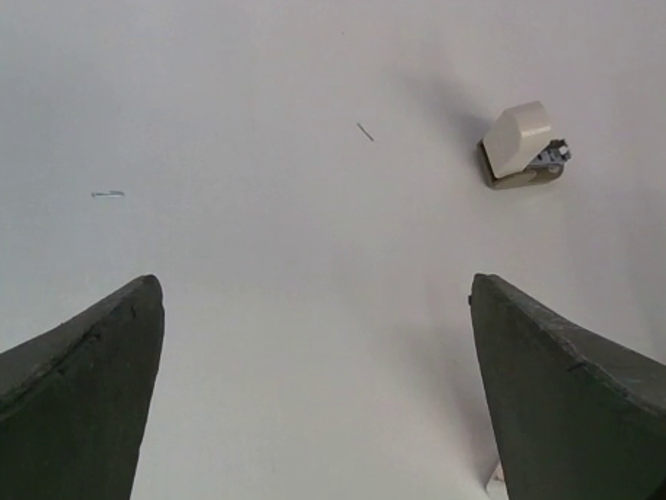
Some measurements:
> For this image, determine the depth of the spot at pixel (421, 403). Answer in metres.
roughly 0.299 meters
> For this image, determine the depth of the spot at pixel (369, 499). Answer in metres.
roughly 0.275 meters
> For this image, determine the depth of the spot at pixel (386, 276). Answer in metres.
roughly 0.310 meters
